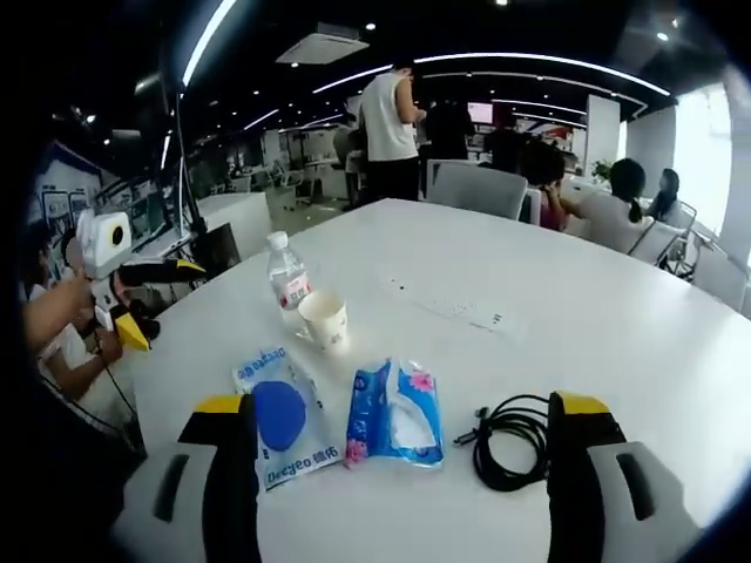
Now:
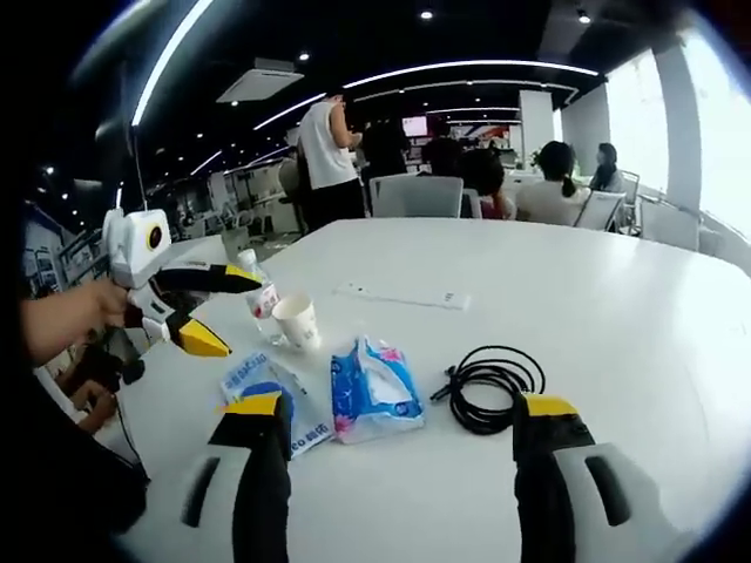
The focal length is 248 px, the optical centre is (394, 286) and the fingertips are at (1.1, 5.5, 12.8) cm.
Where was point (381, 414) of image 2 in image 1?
[400, 459]
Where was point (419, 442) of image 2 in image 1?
[433, 487]
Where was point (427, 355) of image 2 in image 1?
[461, 389]
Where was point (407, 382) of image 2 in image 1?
[433, 421]
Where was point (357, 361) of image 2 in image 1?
[384, 385]
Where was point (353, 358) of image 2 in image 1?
[381, 378]
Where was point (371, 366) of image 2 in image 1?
[398, 402]
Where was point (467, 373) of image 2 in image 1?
[500, 420]
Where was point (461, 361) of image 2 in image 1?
[497, 407]
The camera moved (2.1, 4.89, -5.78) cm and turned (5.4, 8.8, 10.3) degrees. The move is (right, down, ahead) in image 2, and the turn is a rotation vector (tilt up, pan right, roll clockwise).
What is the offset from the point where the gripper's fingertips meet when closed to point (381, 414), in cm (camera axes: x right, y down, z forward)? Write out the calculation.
Same point in image 1: (400, 459)
Lens distortion: too large to triangulate
Depth by eye ≈ 23.9 cm
Right of the camera ≈ -1.3 cm
Down from the camera ≈ 13.7 cm
From the fingertips = (right, down, depth) - fingertips = (-1.3, 13.7, 23.9) - (1.1, 5.5, 12.8) = (-2.4, 8.2, 11.1) cm
Would closing now pinch that exact spot? no
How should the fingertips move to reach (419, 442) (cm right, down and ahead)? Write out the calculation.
Same point in image 1: (433, 487)
Lens distortion: too large to triangulate
Depth by eye ≈ 24.5 cm
Right of the camera ≈ 2.9 cm
Down from the camera ≈ 18.2 cm
From the fingertips = (right, down, depth) - fingertips = (2.9, 18.2, 24.5) - (1.1, 5.5, 12.8) = (1.8, 12.7, 11.7) cm
Would closing now pinch that exact spot? no
